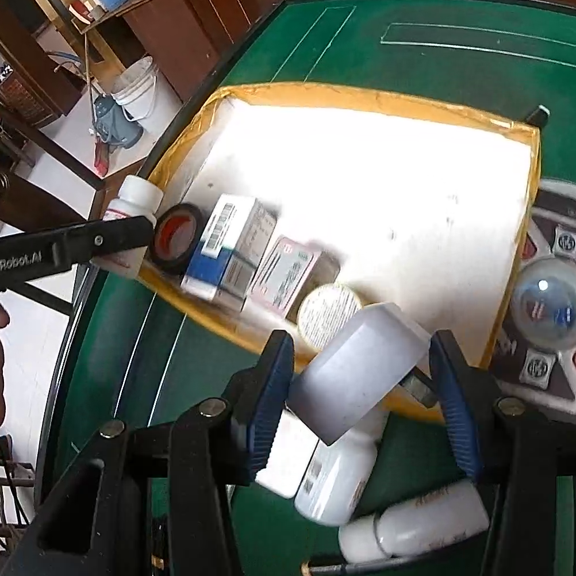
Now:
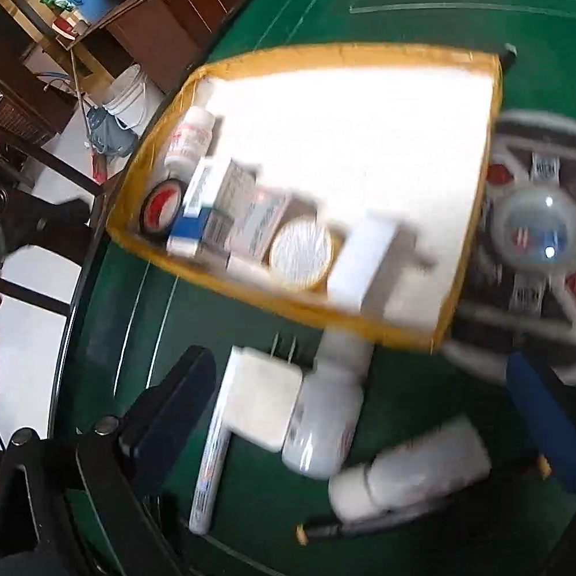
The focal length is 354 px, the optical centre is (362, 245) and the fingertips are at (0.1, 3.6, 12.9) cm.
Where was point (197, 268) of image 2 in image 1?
[213, 312]
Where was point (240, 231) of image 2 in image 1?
[263, 281]
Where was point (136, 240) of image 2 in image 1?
[147, 268]
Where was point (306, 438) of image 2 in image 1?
[319, 490]
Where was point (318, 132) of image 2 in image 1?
[345, 179]
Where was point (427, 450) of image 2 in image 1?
[434, 507]
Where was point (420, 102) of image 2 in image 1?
[454, 162]
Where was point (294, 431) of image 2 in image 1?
[310, 485]
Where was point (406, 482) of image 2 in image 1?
[413, 533]
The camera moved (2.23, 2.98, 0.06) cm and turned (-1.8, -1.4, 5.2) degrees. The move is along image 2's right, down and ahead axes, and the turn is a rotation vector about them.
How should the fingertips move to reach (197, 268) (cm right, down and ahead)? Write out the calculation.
Same point in image 1: (213, 312)
Lens distortion: too large to triangulate
Estimated depth ≈ 20.9 cm
Right of the camera ≈ -10.6 cm
Down from the camera ≈ 1.5 cm
From the fingertips = (right, down, depth) − fingertips = (-10.6, 1.5, 20.9) − (0.1, 3.6, 12.9) = (-10.7, -2.1, 8.0) cm
Would the fingertips close on that exact spot? no
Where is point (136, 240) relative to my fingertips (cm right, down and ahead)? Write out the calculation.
Same point in image 1: (147, 268)
Lens distortion: too large to triangulate
Estimated depth ≈ 24.6 cm
Right of the camera ≈ -18.5 cm
Down from the camera ≈ -0.4 cm
From the fingertips = (right, down, depth) − fingertips = (-18.5, -0.4, 24.6) − (0.1, 3.6, 12.9) = (-18.6, -4.0, 11.7) cm
Would the fingertips close on that exact spot? no
